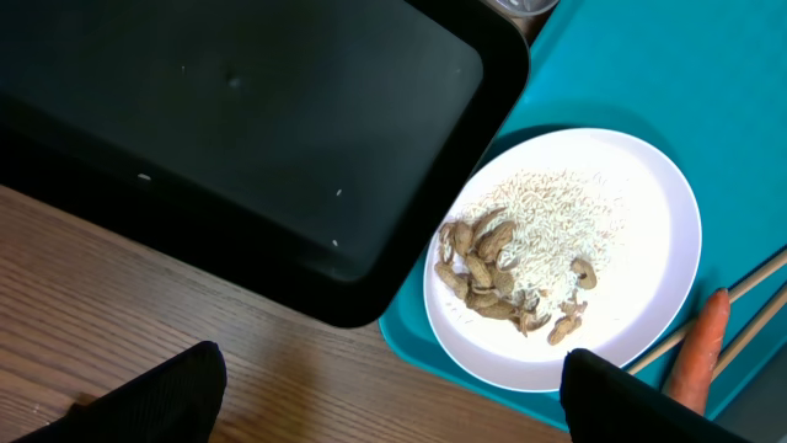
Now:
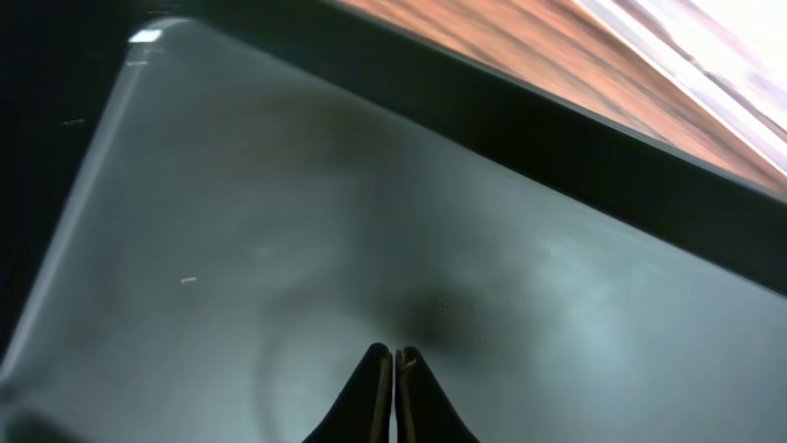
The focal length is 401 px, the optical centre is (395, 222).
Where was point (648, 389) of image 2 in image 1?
out of view
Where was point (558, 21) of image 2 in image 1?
out of view
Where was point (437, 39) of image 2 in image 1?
out of view
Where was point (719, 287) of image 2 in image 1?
out of view
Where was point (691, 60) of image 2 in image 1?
out of view
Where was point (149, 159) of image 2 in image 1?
out of view
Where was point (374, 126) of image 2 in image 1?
out of view
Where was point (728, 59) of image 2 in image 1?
out of view
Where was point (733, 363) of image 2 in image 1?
out of view
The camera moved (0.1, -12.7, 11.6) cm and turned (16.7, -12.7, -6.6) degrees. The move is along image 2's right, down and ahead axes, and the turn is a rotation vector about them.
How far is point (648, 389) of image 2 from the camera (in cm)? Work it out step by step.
In image 1: out of view, so can't triangulate
Depth by eye ~ 11.6 cm
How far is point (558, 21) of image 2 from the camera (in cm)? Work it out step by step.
In image 1: out of view, so can't triangulate
Depth by eye ~ 11.6 cm
